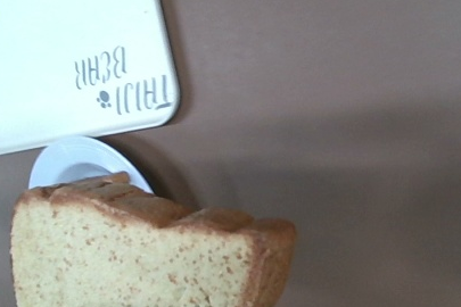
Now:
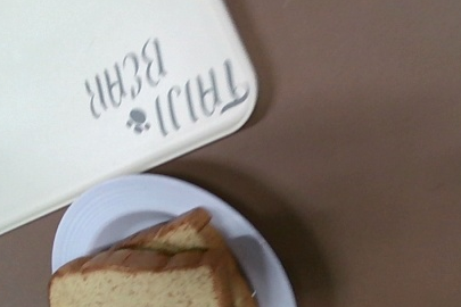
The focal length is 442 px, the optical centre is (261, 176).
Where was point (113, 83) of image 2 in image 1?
[92, 69]
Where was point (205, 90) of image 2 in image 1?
[148, 91]
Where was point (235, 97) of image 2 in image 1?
[166, 101]
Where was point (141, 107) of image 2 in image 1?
[107, 91]
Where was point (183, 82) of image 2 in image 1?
[135, 81]
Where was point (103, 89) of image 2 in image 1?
[85, 70]
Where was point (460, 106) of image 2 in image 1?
[300, 148]
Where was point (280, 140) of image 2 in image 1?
[190, 139]
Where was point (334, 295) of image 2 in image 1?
hidden
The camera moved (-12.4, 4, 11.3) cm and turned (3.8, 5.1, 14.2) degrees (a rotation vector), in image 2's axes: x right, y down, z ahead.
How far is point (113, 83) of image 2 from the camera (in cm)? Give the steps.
Match in image 1: (92, 69)
Lens distortion: small
With the camera's turn undone = (92, 69) rotated by (-3.8, -5.1, -14.2) degrees = (29, 146)
Disparity in x = 29 - 113 = -84 px
Pixels from centre = 29 - 261 = -232 px
Depth = (focal length * move right - pixels from centre * move ahead) / disparity = (442 * (-12.4) - (-232) * 11.3) / (-84) = (-5480.8 - (-2621.6)) / (-84) = -2859.2 / (-84) = 34.0 cm
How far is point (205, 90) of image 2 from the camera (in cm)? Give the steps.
Match in image 1: (148, 91)
Lens distortion: small
With the camera's turn undone = (148, 91) rotated by (-3.8, -5.1, -14.2) degrees = (92, 154)
Disparity in x = 92 - 205 = -113 px
Pixels from centre = 92 - 261 = -169 px
Depth = (focal length * move right - pixels from centre * move ahead) / disparity = (442 * (-12.4) - (-169) * 11.3) / (-113) = (-5480.8 - (-1909.7)) / (-113) = -3571.1 / (-113) = 31.6 cm
